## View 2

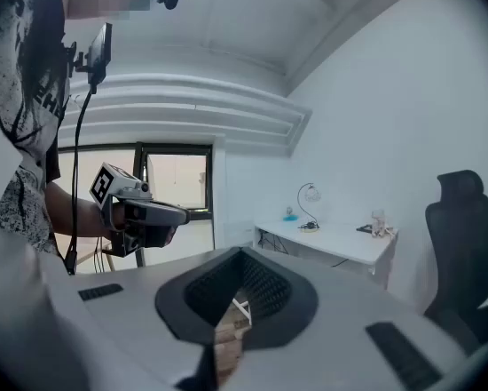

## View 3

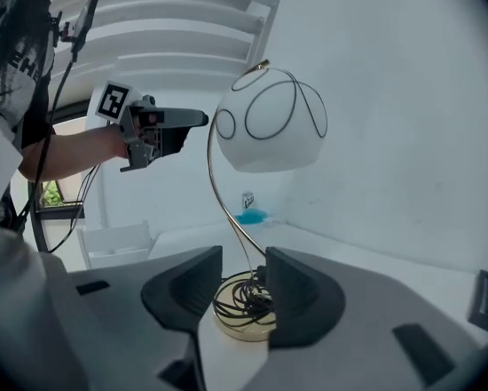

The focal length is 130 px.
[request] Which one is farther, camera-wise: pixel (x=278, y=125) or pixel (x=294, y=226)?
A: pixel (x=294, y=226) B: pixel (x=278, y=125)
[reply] A
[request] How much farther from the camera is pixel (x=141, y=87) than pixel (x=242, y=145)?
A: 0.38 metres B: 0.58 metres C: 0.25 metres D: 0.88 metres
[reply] A
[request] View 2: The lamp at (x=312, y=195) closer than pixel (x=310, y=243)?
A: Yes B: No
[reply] B
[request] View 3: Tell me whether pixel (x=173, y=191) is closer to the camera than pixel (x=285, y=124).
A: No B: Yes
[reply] A
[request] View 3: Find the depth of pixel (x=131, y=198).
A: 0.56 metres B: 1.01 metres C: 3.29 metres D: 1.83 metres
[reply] A
